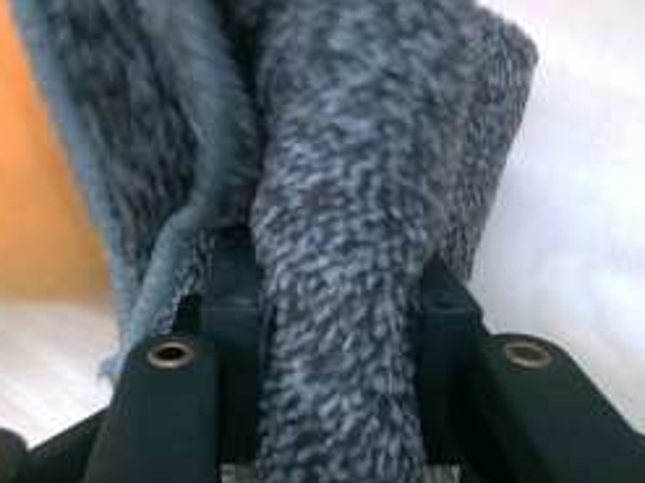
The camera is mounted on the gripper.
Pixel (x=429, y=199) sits 7.7cm from the camera.
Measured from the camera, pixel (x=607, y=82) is 17.2cm away.
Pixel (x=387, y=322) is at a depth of 7.3cm.
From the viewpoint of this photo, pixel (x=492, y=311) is 15.3cm away.
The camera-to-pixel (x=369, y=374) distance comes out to 7.1cm.
